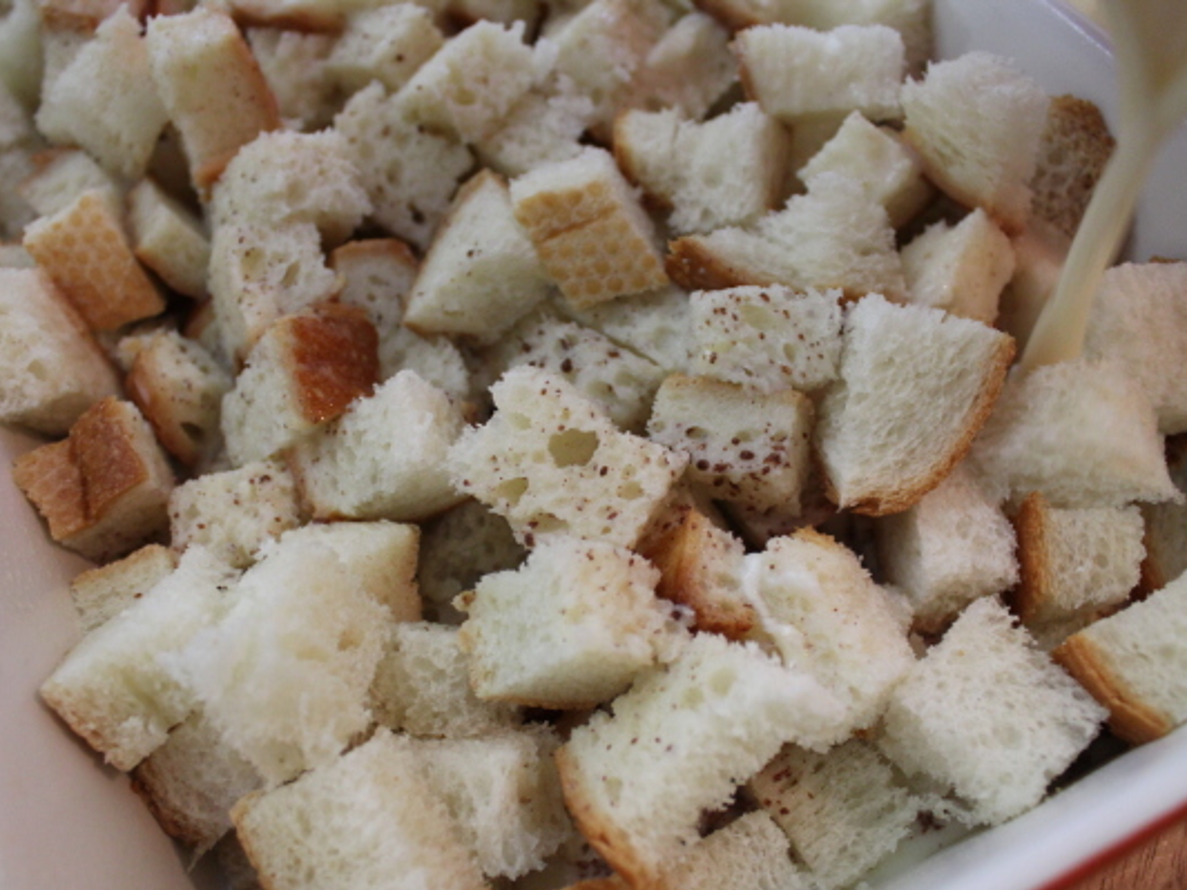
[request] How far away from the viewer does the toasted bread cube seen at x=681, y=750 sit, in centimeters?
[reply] about 19.8 cm
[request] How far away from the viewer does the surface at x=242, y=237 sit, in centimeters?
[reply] about 25.6 cm
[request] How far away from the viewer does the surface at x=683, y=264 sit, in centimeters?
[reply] about 24.9 cm
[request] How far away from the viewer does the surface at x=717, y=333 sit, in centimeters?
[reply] about 23.1 cm
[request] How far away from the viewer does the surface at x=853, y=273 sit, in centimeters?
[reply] about 24.0 cm
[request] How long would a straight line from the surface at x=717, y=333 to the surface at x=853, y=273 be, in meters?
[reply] about 0.027 m
